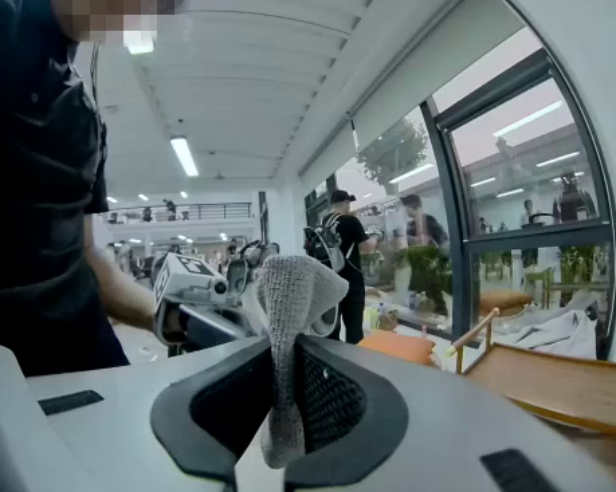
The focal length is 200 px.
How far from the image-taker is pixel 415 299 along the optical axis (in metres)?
1.747

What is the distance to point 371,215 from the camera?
7.043 feet

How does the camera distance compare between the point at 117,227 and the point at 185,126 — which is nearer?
the point at 185,126

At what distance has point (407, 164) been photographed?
1.559m

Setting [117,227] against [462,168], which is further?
[117,227]

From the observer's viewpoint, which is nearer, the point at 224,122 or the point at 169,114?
the point at 169,114

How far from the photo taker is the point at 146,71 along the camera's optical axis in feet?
3.856

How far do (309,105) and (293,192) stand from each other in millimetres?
1635

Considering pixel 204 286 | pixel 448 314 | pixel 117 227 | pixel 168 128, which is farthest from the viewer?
pixel 117 227

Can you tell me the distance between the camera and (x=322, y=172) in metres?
2.827

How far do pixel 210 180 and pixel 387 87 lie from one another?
323.8cm

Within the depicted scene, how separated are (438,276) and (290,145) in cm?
276.6

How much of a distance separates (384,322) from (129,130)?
3443mm

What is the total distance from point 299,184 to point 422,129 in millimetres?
2586

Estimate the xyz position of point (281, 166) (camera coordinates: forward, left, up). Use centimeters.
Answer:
(364.0, 48.8, 150.0)

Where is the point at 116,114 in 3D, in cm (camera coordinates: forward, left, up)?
(139.9, 207.7, 145.8)

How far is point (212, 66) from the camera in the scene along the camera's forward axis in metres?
1.386

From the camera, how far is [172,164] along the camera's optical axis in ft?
8.900

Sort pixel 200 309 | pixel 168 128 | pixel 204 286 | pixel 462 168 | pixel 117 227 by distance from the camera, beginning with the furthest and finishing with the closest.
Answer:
pixel 117 227 > pixel 168 128 > pixel 462 168 > pixel 204 286 > pixel 200 309

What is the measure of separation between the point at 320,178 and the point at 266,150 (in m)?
1.058

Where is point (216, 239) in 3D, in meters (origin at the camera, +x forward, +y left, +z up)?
(3.476, 1.667, 0.117)

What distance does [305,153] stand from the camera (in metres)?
2.942

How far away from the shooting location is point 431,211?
4.772 ft
